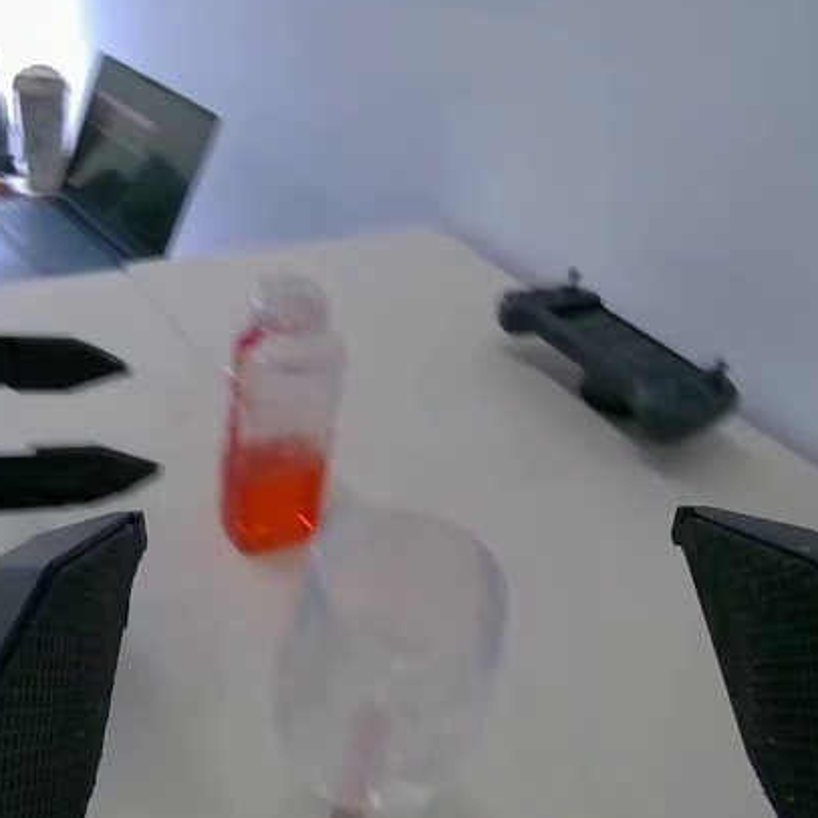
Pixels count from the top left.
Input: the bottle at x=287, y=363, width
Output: around 2.2 inches
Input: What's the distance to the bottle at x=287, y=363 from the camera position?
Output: around 15.4 inches
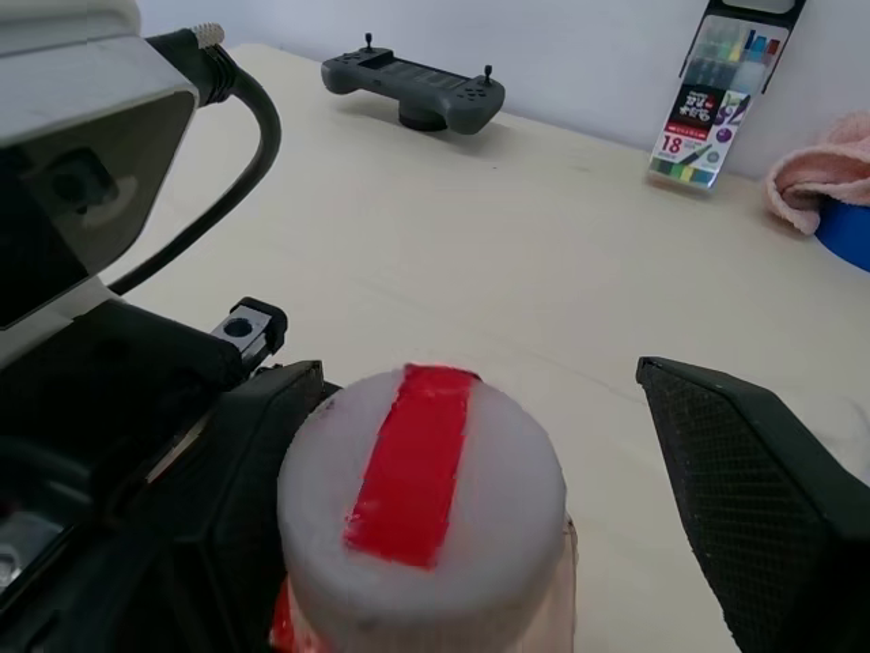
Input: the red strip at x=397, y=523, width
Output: around 0.5 inches
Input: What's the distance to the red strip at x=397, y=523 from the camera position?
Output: around 2.5 inches
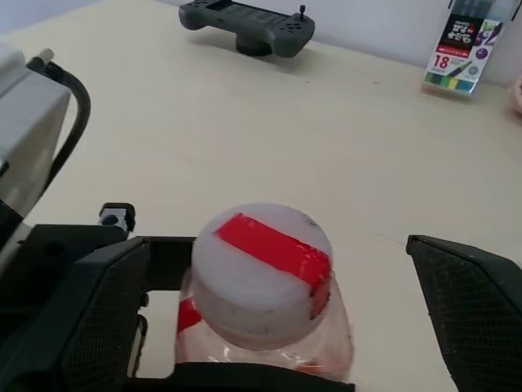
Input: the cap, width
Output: around 1.3 inches
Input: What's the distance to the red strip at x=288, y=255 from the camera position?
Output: around 3.7 inches
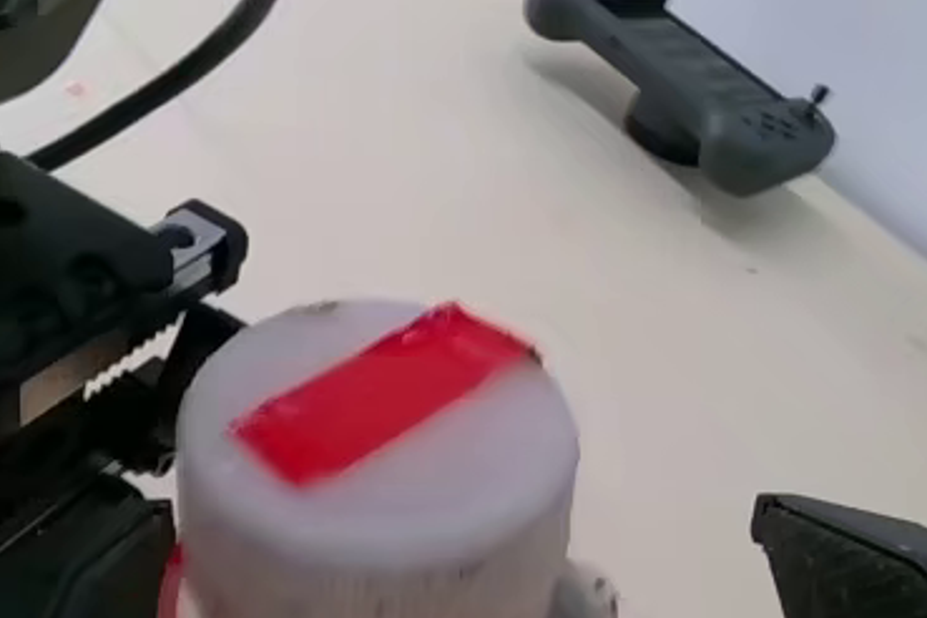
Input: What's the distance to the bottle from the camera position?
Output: around 3.9 inches
